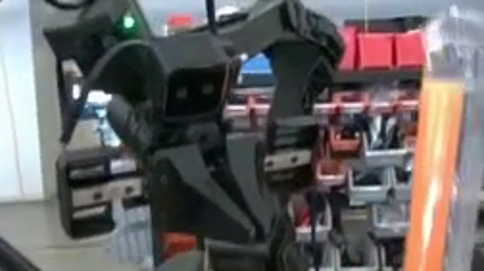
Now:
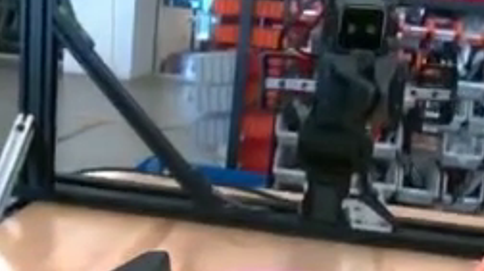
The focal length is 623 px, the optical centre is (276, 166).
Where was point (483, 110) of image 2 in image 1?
[405, 175]
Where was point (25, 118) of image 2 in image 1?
out of view
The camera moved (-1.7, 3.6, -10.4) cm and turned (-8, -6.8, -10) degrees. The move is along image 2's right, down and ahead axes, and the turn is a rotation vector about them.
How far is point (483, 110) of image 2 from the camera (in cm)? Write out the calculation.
Same point in image 1: (405, 175)
Lens distortion: small
Corrected for the turn = (405, 175) rotated by (8, 6.8, 10) degrees = (489, 117)
Shift in y = 117 - 110 = 7 px, too small to triangulate
Depth by eye ≈ 225.4 cm
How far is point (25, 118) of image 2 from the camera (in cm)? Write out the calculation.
Same point in image 1: out of view, so can't triangulate
Depth by eye ≈ 74.3 cm
